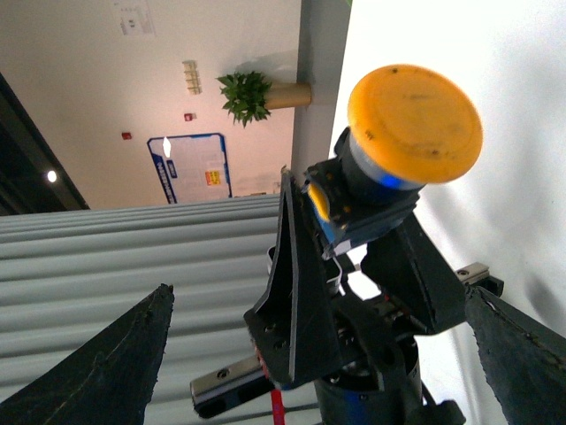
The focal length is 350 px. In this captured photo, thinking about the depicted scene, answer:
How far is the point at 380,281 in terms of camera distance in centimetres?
18.5

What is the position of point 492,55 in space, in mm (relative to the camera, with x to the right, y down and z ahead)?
(124, -96, 207)

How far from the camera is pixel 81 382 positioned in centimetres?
6.2

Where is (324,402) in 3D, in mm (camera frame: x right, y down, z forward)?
(20, 90, 169)

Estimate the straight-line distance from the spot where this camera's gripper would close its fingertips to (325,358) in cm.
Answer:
5.4

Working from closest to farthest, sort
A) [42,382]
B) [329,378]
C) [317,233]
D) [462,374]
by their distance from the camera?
[42,382] → [317,233] → [329,378] → [462,374]

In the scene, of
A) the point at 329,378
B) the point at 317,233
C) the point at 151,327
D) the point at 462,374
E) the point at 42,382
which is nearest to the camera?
the point at 42,382

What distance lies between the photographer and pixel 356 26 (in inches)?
16.28

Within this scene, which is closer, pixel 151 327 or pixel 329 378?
pixel 151 327

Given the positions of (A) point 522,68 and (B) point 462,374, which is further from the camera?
(B) point 462,374

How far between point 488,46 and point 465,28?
1.09 inches

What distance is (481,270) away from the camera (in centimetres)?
19.2

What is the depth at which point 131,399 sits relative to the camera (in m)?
0.08

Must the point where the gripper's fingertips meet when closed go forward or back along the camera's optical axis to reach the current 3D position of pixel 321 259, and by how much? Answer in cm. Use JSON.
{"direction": "forward", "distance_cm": 4.3}

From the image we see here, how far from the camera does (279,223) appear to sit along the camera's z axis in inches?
6.21

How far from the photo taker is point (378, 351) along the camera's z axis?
0.15 m

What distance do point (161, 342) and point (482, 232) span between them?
0.714ft

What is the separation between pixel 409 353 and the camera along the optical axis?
0.17m

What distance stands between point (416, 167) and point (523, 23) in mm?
162

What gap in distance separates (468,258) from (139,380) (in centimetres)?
23.7

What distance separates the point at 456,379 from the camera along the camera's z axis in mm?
282

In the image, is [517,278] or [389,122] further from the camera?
[517,278]

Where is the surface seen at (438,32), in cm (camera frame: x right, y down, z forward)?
(11.4, -13.6, 25.7)

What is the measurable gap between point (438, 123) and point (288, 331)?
0.371ft

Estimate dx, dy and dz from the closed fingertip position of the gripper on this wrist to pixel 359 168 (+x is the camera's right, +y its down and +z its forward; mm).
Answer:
(15, -37, 4)

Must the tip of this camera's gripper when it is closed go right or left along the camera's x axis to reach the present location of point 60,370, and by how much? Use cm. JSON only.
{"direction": "left", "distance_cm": 5.0}

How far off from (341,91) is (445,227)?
291 mm
